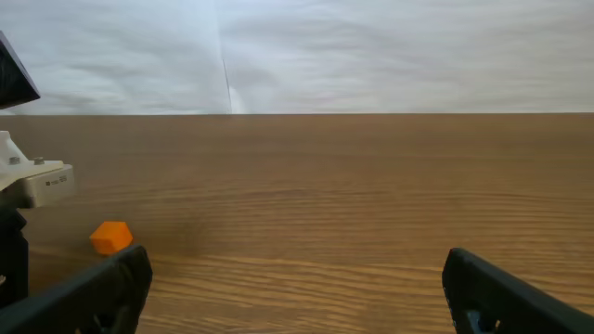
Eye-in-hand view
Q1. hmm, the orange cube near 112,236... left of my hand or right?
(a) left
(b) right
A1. a

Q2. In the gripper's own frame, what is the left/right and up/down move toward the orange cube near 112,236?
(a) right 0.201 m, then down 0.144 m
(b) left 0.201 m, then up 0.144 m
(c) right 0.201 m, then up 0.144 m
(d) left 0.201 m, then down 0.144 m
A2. d

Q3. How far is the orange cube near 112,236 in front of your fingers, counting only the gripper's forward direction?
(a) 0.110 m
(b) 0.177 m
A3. b

